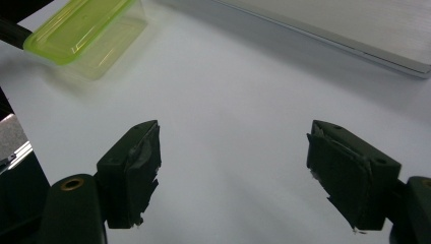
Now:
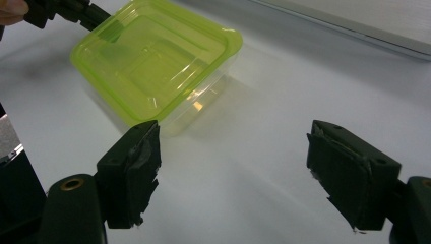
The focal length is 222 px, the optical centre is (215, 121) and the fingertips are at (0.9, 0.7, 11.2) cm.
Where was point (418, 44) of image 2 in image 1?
[413, 63]
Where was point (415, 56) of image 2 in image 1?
[411, 74]
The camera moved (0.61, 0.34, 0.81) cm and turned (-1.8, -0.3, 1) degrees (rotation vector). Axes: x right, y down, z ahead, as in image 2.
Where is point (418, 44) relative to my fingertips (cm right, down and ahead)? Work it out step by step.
Same point in image 1: (413, 63)
Lens distortion: small
Without the rotation = (413, 63) rotated by (1.8, 0.3, -1) degrees = (416, 52)
Shift in y = 52 - 44 = 8 px, too small to triangulate
Estimated depth ≈ 17.6 cm
Right of the camera ≈ 16.3 cm
Down from the camera ≈ -6.2 cm
Offset = (right, down, depth) - fingertips = (16.3, -6.2, 17.6) - (0.9, 0.7, 11.2) = (15.4, -6.9, 6.4) cm
Between the fingers? no
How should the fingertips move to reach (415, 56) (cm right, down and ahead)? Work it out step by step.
Same point in image 1: (411, 74)
Lens distortion: small
Without the rotation = (411, 74) rotated by (1.8, 0.3, -1) degrees = (414, 63)
Shift in y = 63 - 56 = 7 px, too small to triangulate
Estimated depth ≈ 18.3 cm
Right of the camera ≈ 16.7 cm
Down from the camera ≈ -5.4 cm
Offset = (right, down, depth) - fingertips = (16.7, -5.4, 18.3) - (0.9, 0.7, 11.2) = (15.8, -6.1, 7.1) cm
Between the fingers? no
